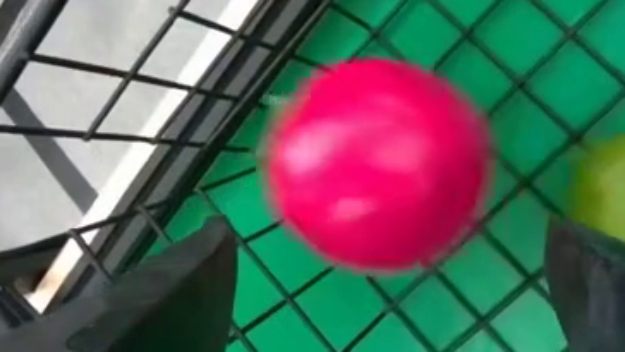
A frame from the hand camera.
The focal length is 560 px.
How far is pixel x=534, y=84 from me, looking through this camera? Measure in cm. ~19.8 cm
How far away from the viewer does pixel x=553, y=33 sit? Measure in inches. ~7.7 in
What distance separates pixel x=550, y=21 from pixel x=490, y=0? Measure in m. ~0.023 m
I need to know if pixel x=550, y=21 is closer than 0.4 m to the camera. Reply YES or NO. YES
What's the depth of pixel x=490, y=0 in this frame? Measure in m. ~0.203 m
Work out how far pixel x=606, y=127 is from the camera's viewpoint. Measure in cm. ~18.9 cm
